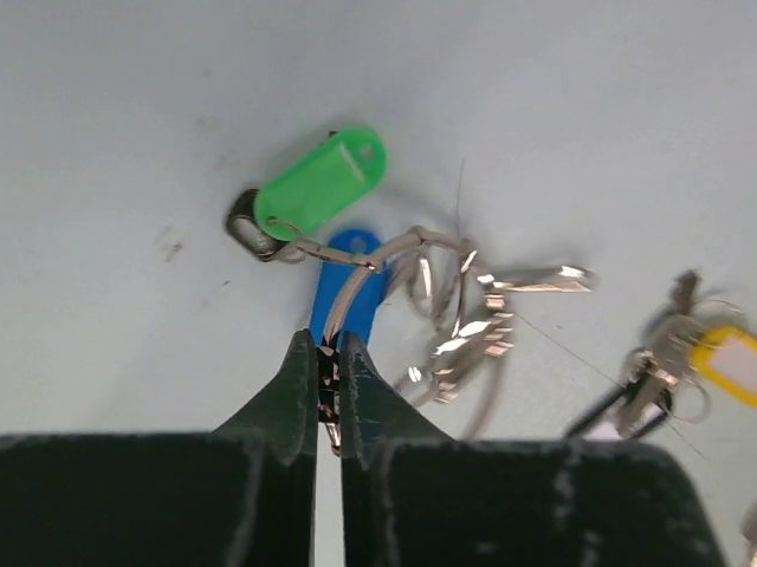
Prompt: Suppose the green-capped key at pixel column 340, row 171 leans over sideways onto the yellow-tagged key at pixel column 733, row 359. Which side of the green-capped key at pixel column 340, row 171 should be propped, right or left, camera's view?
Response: right

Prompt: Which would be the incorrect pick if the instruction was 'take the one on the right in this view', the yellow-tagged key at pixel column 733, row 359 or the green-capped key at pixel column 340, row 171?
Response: the green-capped key

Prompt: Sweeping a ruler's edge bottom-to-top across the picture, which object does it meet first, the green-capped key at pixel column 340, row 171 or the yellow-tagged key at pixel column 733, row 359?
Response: the yellow-tagged key

